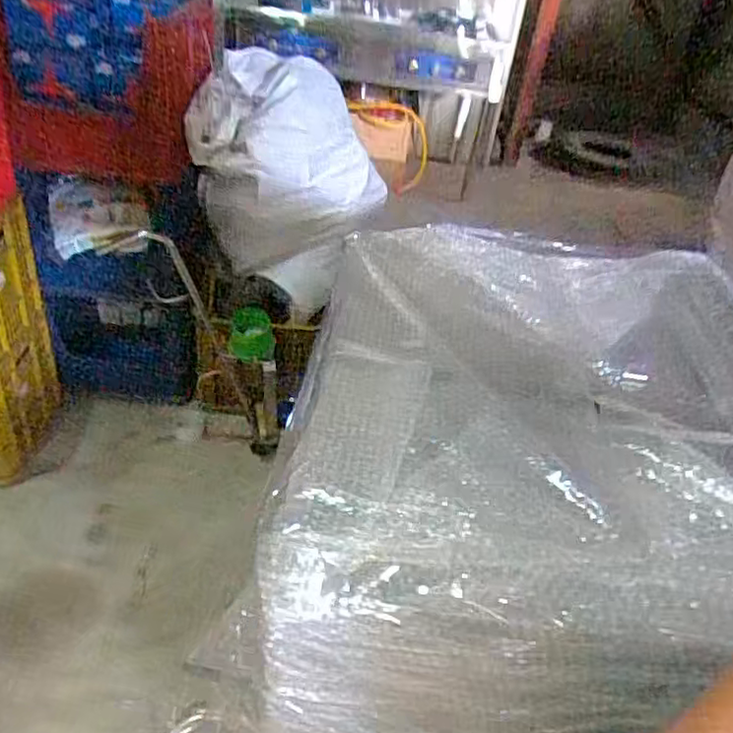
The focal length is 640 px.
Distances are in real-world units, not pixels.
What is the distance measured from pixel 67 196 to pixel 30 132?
0.166 metres

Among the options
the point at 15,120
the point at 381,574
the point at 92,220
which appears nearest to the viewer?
the point at 381,574

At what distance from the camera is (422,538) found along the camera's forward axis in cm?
53.6

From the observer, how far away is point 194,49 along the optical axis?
5.067 feet

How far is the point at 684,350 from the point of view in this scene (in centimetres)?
82.9

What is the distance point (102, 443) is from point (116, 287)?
41.4 centimetres

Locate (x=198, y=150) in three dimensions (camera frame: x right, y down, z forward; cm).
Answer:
(-39.3, -50.6, 152.4)

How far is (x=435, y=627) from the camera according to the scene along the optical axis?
501 millimetres

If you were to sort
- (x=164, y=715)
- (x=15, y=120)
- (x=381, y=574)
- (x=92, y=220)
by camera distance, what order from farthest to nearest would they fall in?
(x=92, y=220)
(x=15, y=120)
(x=164, y=715)
(x=381, y=574)

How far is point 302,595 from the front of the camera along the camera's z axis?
0.507m

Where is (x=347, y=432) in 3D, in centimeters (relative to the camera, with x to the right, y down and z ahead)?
(-1.9, 6.7, 65.3)

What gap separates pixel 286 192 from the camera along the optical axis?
1.624m

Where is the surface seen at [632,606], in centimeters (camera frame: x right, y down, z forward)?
(21.3, 19.3, 51.1)

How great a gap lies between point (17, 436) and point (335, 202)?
0.980m

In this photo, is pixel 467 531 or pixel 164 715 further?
pixel 164 715

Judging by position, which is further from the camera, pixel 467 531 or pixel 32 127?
pixel 32 127

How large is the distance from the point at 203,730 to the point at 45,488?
1.007 meters

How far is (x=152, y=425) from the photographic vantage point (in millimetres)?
1780

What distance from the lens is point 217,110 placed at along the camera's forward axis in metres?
1.577

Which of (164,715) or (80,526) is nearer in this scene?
(164,715)

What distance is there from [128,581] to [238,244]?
89.6cm

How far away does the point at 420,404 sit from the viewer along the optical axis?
0.693 meters

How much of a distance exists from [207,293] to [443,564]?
4.233 ft
